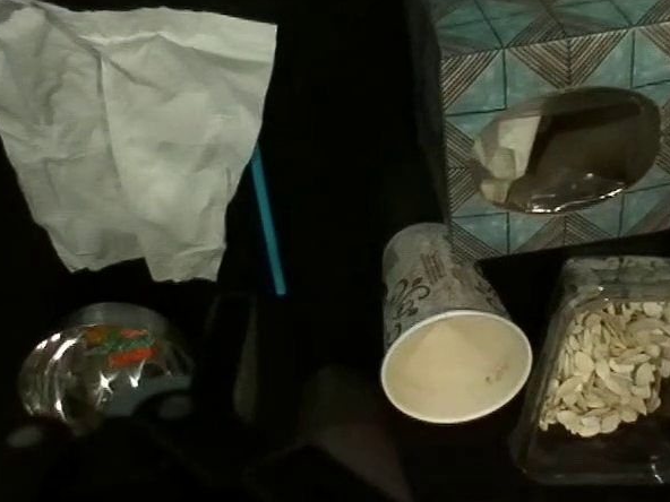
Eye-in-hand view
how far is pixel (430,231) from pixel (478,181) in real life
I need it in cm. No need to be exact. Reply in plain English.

The straight-line distance between pixel (478,181) and pixel (430,231) is 15 centimetres.

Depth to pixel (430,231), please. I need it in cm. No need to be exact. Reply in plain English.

The camera is separated from pixel (430,231) by 55 centimetres.

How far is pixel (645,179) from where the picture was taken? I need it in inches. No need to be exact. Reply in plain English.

Measured from the camera, pixel (645,179) is 16 inches away.

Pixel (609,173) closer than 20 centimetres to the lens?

no

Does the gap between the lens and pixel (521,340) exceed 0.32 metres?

yes

